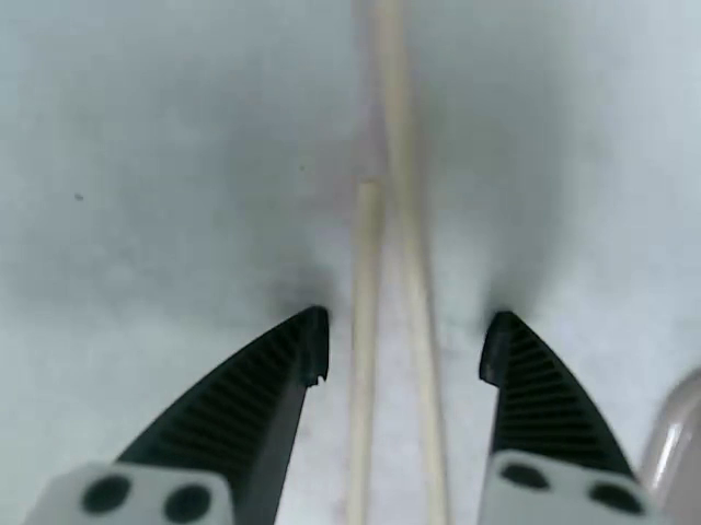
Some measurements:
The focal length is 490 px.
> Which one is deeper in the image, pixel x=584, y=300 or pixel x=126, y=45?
pixel x=584, y=300
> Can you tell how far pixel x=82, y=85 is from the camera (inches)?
4.1 inches
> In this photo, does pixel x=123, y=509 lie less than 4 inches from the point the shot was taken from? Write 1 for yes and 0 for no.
1
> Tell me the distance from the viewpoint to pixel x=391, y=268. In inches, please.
4.8 inches
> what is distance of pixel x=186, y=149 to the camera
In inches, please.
4.3 inches
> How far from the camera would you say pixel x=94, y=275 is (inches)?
4.8 inches
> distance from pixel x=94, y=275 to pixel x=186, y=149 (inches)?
1.6 inches
